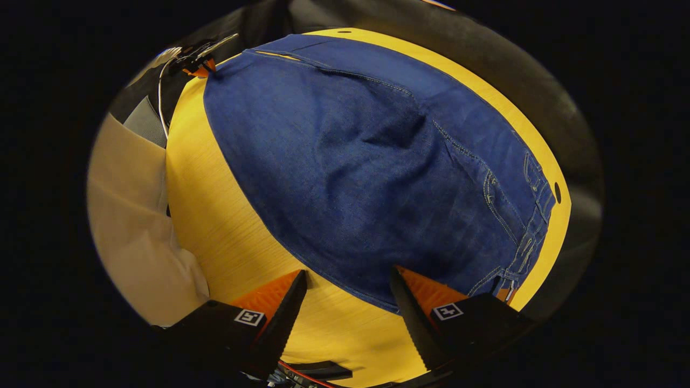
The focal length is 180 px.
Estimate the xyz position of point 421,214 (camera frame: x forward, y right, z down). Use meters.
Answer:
(0.148, 0.070, 0.017)

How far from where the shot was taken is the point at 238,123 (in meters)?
0.17

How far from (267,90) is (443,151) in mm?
248

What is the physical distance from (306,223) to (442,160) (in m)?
0.15

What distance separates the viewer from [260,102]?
0.587 feet

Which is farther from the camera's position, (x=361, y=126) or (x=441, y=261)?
(x=361, y=126)

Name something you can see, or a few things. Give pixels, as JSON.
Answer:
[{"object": "waist", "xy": [531, 227]}]

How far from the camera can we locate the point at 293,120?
0.17 m

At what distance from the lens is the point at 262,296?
0.09 metres

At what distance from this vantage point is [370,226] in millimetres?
147

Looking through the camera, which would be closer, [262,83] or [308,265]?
[308,265]

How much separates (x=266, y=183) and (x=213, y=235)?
0.10 metres

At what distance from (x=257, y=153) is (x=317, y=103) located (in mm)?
95

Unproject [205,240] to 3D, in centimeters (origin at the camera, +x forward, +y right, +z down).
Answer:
(15.1, -16.7, 5.6)

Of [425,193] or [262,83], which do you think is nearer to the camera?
[425,193]

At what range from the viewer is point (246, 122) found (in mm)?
173

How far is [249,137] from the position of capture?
0.17 meters

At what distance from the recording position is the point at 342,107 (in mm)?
169
